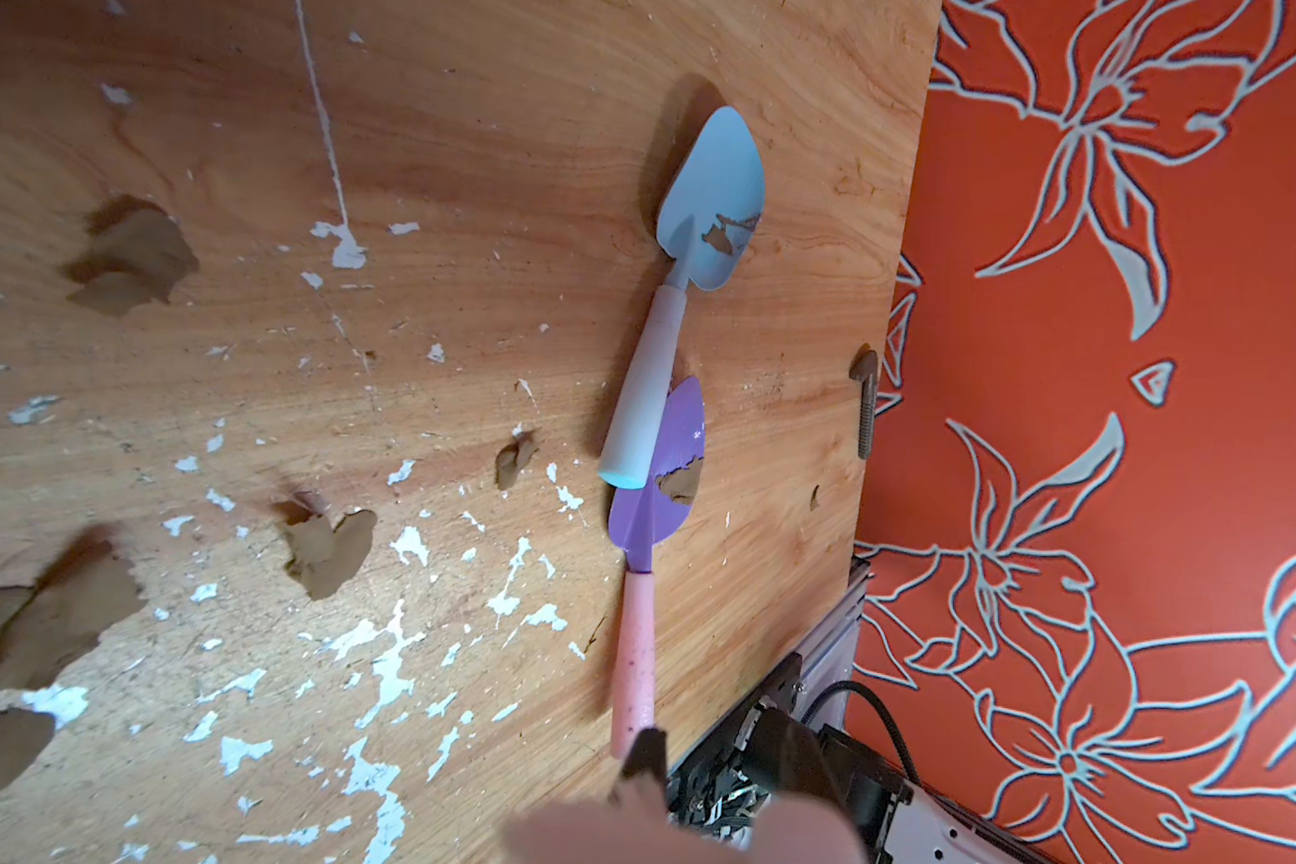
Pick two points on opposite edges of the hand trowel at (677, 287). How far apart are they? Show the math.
Physical span ≈ 19.9 cm
Edges: (599, 469), (747, 127)
Span in pixels = √((747 − 599)² + (469 − 127)²) = 373 px
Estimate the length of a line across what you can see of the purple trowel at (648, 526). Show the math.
Physical span ≈ 18.5 cm
Edges: (612, 721), (675, 387)
Span in pixels = √((675 − 612)² + (721 − 387)²) = 340 px
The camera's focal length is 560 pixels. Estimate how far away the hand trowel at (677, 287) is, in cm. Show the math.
Distance from the camera = focal length × physical span / span in pixels = 560 × 19.9 / 373 = 29.9 cm
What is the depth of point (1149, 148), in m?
0.54
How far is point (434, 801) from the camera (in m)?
0.26
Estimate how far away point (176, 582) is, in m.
0.17
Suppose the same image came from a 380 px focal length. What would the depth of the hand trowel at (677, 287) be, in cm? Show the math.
Distance from the camera = focal length × physical span / span in pixels = 380 × 19.9 / 373 = 20.3 cm
